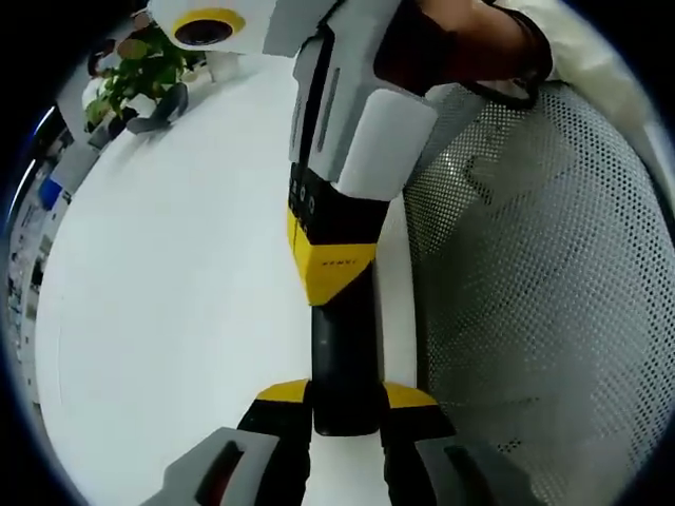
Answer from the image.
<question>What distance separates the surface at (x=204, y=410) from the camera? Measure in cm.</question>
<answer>about 11.2 centimeters</answer>
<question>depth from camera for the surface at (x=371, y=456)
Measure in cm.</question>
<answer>about 10.4 centimeters</answer>
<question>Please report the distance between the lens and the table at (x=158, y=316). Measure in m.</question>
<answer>about 0.139 meters</answer>
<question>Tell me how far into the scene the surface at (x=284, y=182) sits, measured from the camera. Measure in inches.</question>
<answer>about 7.5 inches</answer>
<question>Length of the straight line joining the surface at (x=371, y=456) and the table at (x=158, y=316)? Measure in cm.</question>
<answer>about 19.9 centimeters</answer>
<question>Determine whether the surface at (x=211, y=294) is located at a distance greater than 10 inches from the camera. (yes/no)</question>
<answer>no</answer>
